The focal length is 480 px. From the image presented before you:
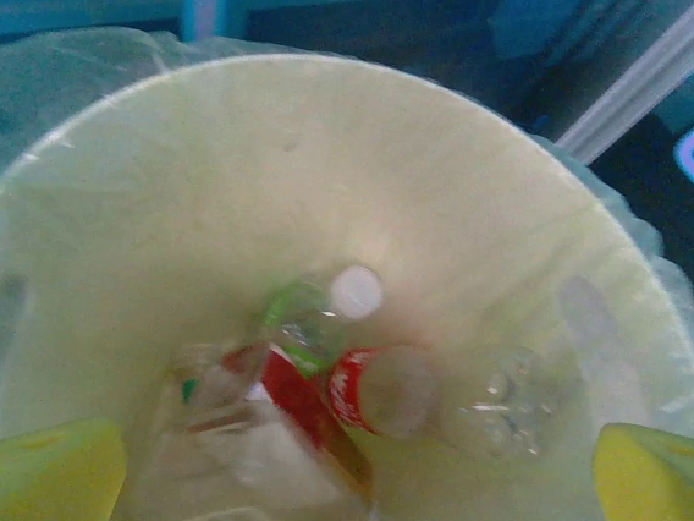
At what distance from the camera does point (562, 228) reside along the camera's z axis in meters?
0.23

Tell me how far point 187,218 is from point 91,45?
9.3cm

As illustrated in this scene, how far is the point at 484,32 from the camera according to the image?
0.32 meters

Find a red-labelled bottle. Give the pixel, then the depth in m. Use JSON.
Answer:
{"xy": [369, 388], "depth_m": 0.327}

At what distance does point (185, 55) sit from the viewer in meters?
0.18

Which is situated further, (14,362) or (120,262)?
(120,262)

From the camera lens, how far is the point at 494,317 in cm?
27.8

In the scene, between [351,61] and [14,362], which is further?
[351,61]

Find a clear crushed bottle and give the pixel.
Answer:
(504, 406)

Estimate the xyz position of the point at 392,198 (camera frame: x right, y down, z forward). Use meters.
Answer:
(0.027, -0.036, 0.277)

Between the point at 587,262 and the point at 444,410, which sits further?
the point at 444,410

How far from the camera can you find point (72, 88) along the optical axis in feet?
0.54

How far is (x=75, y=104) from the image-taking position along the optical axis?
0.17 meters

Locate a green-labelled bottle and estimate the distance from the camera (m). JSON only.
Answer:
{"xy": [308, 319], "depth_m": 0.332}

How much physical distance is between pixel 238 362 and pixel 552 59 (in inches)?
14.02

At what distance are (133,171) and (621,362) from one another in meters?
0.23

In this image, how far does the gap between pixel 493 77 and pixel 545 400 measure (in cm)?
25.9

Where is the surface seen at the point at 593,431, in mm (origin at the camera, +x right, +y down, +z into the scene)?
(114, 79, 216)

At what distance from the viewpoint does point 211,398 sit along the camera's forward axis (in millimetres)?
317

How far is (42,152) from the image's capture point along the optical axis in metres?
0.15
